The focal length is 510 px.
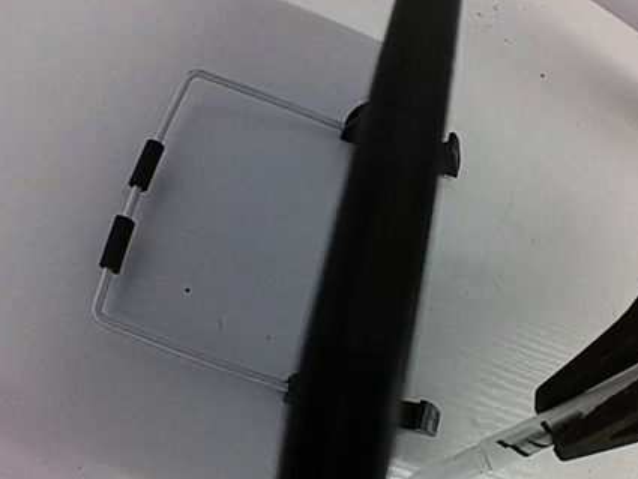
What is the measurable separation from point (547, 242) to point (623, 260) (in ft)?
0.230

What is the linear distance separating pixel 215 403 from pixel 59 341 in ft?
0.270

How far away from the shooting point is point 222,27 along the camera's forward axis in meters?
0.328

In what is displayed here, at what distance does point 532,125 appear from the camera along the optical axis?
352 millimetres

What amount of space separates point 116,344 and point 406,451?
0.150 m

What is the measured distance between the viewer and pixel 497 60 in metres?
0.376

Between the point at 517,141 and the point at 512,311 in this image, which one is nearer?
the point at 512,311

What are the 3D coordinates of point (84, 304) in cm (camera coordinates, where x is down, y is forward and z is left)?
(3.0, 23.3, 11.6)

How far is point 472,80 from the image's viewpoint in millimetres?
357

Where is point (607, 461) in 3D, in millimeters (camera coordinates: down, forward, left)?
(132, 251, -171)

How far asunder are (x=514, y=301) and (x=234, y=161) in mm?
181

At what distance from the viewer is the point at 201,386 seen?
0.752ft

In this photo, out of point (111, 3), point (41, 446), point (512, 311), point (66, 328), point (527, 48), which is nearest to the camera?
point (41, 446)

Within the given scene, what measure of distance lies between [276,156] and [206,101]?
58mm

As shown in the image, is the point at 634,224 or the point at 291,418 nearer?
the point at 291,418

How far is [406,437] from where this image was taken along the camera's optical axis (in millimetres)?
237

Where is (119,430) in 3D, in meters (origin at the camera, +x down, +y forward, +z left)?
(0.086, 0.212, 0.093)

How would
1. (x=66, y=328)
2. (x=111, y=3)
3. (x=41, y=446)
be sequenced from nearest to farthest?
(x=41, y=446), (x=66, y=328), (x=111, y=3)

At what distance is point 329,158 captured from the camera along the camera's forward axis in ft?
0.982

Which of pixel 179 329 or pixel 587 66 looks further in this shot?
pixel 587 66

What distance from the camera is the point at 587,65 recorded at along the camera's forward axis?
0.410 m

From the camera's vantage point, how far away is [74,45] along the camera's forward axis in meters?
0.298

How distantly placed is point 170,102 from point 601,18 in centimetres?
45.3
